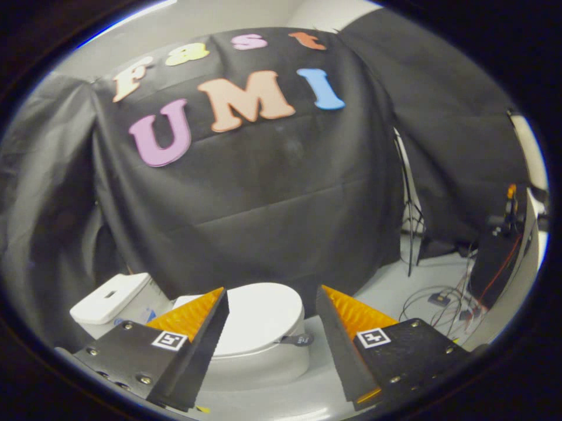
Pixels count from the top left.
The range from the camera to point (322,342) is 556 mm.
The segment joining point (231,330) and point (227,110) has a length of 882 mm.
Ranking point (136,287) and point (153,134) by depth, the farther comes out as point (153,134).
Between point (231,330) and point (227,110), the more distant from the lens is point (227,110).
